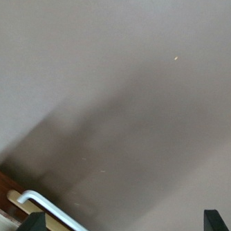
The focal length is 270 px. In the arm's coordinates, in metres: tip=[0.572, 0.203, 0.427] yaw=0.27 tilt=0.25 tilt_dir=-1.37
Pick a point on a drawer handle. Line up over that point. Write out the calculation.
Drawer handle: at (60, 215)
Spot straight below the gripper: (139, 73)
Offset right in the image ≈ -0.152 m
Offset up in the image ≈ -0.241 m
Image right, in the arm's axes = (cos(yaw), sin(yaw)) = (cos(0.27), sin(0.27)) = (0.964, 0.267)
Image up, in the arm's axes = (-sin(yaw), cos(yaw)) = (-0.267, 0.964)
Move = offset right * image right + offset up * image up = -0.152 * (0.964, 0.267) + (-0.241) * (-0.267, 0.964) = (-0.082, -0.273) m
New position = tip + move = (0.572, 0.203) + (-0.082, -0.273) = (0.490, -0.070) m
Length of the move = sqrt((-0.082)^2 + (-0.273)^2) = 0.285 m
Lined up to begin with (within 0.02 m)? 0.285 >= 0.02, so no
